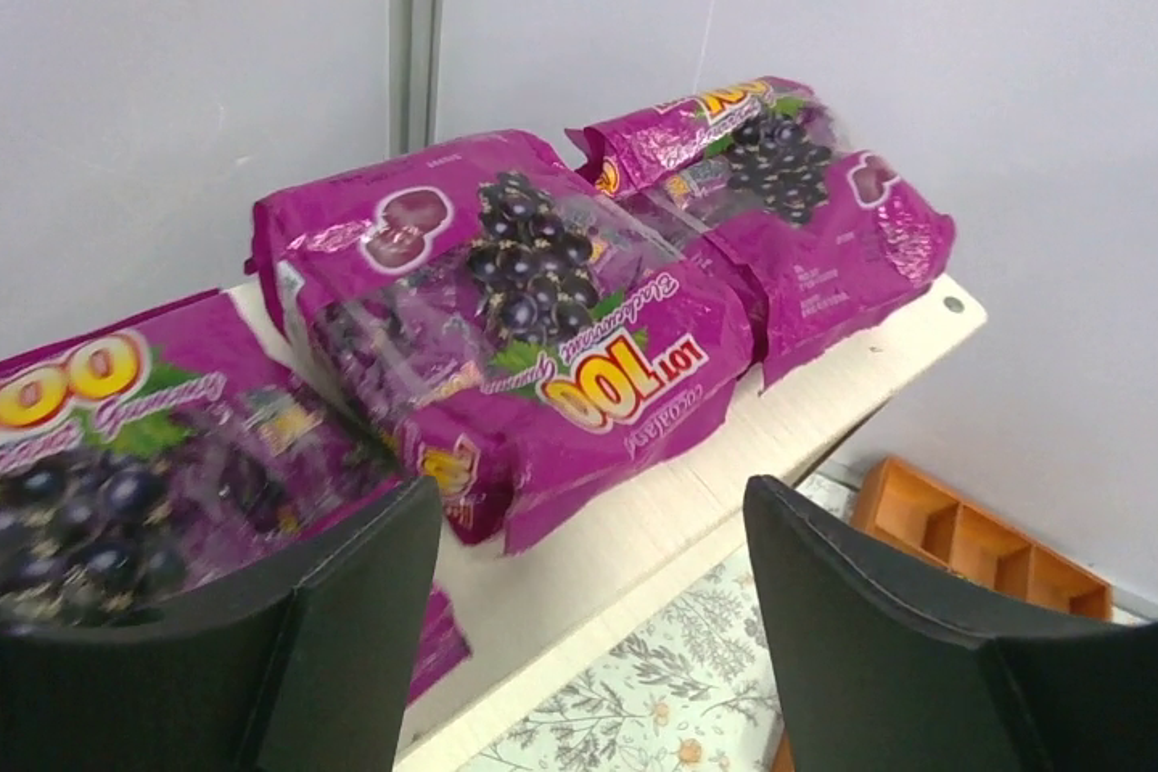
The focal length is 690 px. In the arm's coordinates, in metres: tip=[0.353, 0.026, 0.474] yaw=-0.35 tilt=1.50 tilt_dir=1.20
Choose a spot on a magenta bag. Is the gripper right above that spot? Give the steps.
Magenta bag: pixel (520, 333)
Where the gripper would land: (516, 633)
Error right in the image ~ -0.014 m
Error up in the image ~ 0.087 m
Image right, in the arm's axes = (cos(yaw), sin(yaw)) = (cos(-0.35), sin(-0.35)) = (0.939, -0.343)
Image up, in the arm's axes = (-sin(yaw), cos(yaw)) = (0.343, 0.939)
Move = error right * image right + error up * image up = -0.014 * (0.939, -0.343) + 0.087 * (0.343, 0.939) = (0.017, 0.086) m
Target = tip + move = (0.353, 0.026) + (0.017, 0.086) = (0.370, 0.112) m
Distance to move = sqrt(0.017**2 + 0.086**2) = 0.088 m
Lined up (within 0.02 m)? 0.088 >= 0.02, so no
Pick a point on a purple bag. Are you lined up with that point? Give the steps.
Purple bag: pixel (135, 457)
Where the gripper would land: (516, 633)
Error right in the image ~ -0.113 m
Error up in the image ~ 0.021 m
Image right, in the arm's axes = (cos(yaw), sin(yaw)) = (cos(-0.35), sin(-0.35)) = (0.939, -0.343)
Image up, in the arm's axes = (-sin(yaw), cos(yaw)) = (0.343, 0.939)
Move = error right * image right + error up * image up = -0.113 * (0.939, -0.343) + 0.021 * (0.343, 0.939) = (-0.099, 0.058) m
Target = tip + move = (0.353, 0.026) + (-0.099, 0.058) = (0.254, 0.084) m
Distance to move = sqrt((-0.099)**2 + 0.058**2) = 0.115 m
Lined up (within 0.02 m)? 0.115 >= 0.02, so no
